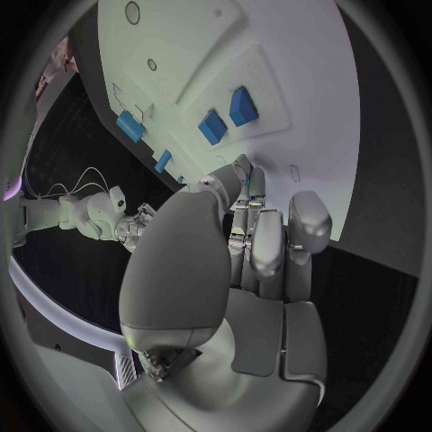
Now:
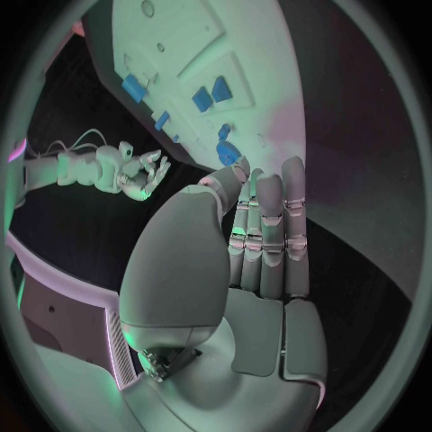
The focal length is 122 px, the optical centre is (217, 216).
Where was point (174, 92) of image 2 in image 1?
[174, 125]
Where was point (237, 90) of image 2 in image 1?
[265, 105]
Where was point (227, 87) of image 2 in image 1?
[251, 102]
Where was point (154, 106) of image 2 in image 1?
[153, 145]
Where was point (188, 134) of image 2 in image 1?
[194, 174]
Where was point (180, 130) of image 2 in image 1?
[184, 169]
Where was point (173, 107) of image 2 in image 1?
[174, 144]
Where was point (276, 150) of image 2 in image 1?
[315, 184]
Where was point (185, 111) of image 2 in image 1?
[189, 146]
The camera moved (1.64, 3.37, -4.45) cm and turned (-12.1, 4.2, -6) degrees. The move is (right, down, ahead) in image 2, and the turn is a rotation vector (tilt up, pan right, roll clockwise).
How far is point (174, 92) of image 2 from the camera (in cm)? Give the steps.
In image 1: (174, 125)
Lens distortion: too large to triangulate
Depth ≈ 17.0 cm
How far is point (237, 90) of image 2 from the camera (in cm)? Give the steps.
In image 1: (265, 105)
Lens distortion: too large to triangulate
Depth ≈ 10.2 cm
